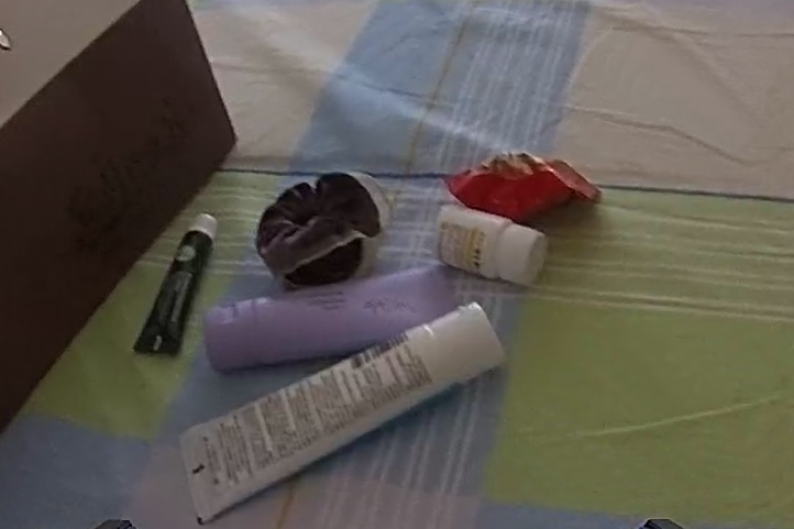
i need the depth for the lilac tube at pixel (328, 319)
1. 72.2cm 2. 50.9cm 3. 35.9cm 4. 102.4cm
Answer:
3
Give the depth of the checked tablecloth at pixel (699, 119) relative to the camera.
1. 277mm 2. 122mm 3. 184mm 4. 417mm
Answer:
4
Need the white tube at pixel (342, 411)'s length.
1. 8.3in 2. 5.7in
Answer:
2
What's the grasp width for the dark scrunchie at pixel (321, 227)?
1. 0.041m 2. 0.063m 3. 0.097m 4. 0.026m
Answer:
2
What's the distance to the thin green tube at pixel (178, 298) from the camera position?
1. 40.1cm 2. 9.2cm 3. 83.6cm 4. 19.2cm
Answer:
1
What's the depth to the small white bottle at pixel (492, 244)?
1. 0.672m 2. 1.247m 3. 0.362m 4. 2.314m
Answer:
3
